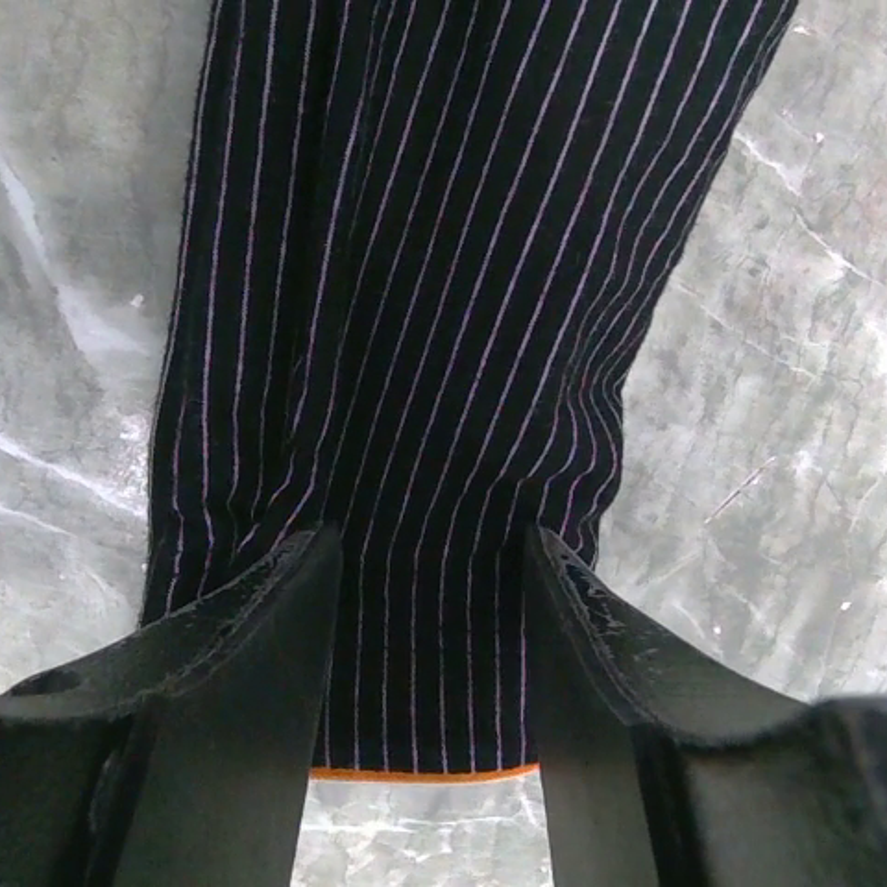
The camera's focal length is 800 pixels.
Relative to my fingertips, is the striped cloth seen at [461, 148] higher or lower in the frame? higher
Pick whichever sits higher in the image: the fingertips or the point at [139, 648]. the fingertips
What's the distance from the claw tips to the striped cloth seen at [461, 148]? ~6.9 cm
